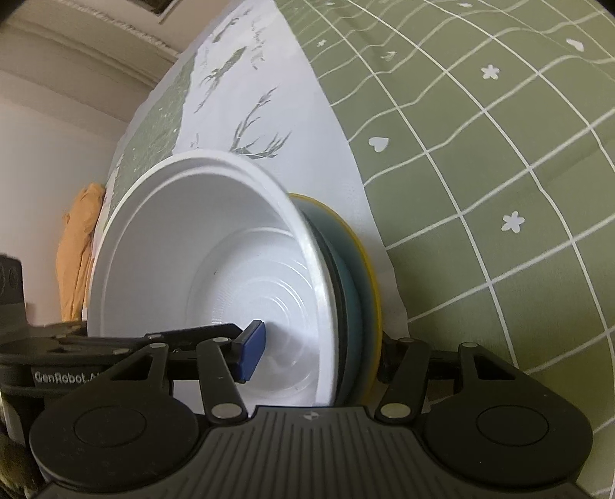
Estimate the real-world distance between the surface at [245, 155] and the surface at [449, 162]. Use centimeters. Return JSON.
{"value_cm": 21.5}

What is the Euclidean distance between the surface at [456, 417] and the surface at [149, 51] in centimeters? Return JSON.
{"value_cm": 239.0}

Depth to the surface at [410, 298], please. Use centimeters. Return JSON.
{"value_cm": 14.7}

If I'm looking through this camera, how far away is the surface at [435, 74] in centimeters? Return JSON.
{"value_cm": 16.3}

Is the surface at [449, 162] or is the surface at [456, 417] the farther one from the camera? Return JSON.
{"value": "surface at [449, 162]"}

How far away does the surface at [245, 155] sit from the point where this was shot in centimeters? Return JSON.
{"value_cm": 28.9}

How far off is the surface at [149, 51] from whoever took this picture in centimeters? Return JSON.
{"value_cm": 141.1}

